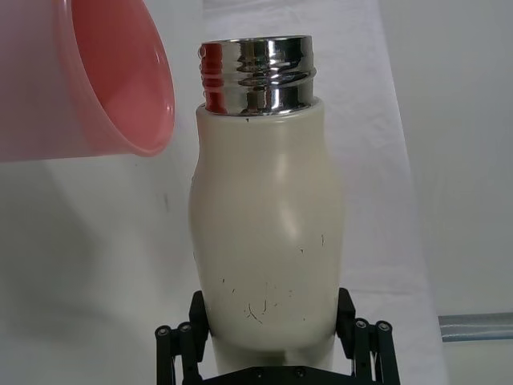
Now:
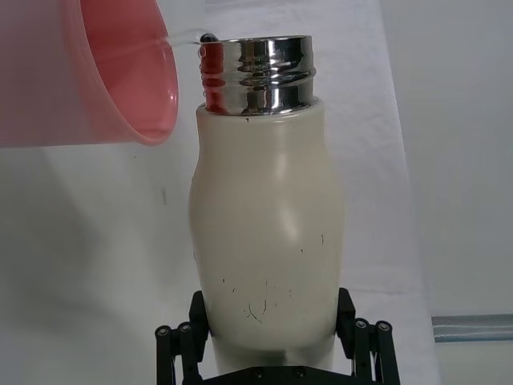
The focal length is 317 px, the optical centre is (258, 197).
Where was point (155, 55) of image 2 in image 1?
[150, 66]
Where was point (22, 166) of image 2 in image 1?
[23, 178]
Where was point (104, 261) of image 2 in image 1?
[107, 269]
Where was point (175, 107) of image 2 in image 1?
[171, 117]
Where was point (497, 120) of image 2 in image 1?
[500, 116]
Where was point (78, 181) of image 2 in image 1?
[80, 190]
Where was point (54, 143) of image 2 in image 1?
[52, 156]
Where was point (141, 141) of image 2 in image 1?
[137, 153]
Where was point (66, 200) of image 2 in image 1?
[68, 209]
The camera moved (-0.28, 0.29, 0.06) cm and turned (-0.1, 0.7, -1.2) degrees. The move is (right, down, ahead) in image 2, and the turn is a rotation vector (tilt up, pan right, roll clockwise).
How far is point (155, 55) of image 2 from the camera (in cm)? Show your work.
Match in image 1: (150, 66)
Lens distortion: small
Without the rotation = (150, 66) rotated by (0.1, -0.7, 1.2) degrees = (148, 63)
Shift in y = 63 − 55 = 8 px, too small to triangulate
Depth by eye ≈ 13.9 cm
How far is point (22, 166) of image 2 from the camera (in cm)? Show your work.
Match in image 1: (23, 178)
Lens distortion: small
Without the rotation = (23, 178) rotated by (0.1, -0.7, 1.2) degrees = (17, 172)
Shift in y = 172 − 166 = 6 px, too small to triangulate
Depth by eye ≈ 15.7 cm
